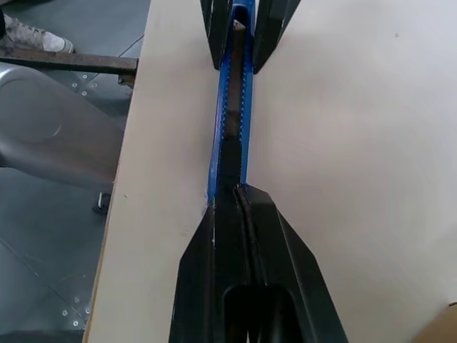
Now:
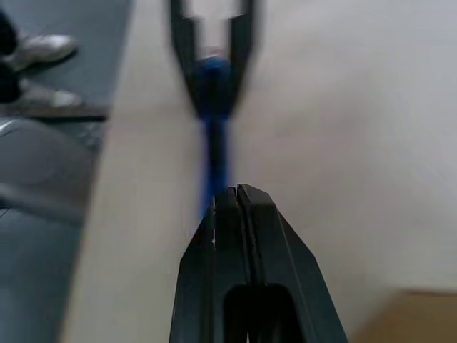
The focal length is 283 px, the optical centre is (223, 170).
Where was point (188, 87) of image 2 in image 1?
moved
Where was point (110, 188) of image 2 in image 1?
[124, 152]
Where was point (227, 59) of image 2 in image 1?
moved
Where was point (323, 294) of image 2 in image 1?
on the gripper
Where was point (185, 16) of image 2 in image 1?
out of view
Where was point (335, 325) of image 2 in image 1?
on the gripper
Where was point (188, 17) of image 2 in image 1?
out of view
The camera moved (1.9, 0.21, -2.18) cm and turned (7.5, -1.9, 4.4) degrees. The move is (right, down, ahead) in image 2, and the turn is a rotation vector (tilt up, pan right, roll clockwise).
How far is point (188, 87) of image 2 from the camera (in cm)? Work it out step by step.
Same point in image 1: it moved, so can't triangulate
Depth by eye ≈ 13.7 cm
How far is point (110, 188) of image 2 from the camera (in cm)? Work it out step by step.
Same point in image 1: (124, 152)
Lens distortion: small
Without the rotation = (124, 152) rotated by (-7.5, 1.9, -4.4) degrees = (135, 196)
Parallax in x = 135 − 110 = 25 px
Pixels from centre = 135 − 223 = -88 px
Depth = (focal length × move right − pixels from centre × move ahead) ÷ parallax = (283 × 1.9 − (-88) × (-2.18)) ÷ 25 = (537.7 − 191.84) ÷ 25 = 345.86 ÷ 25 = 13.8 cm
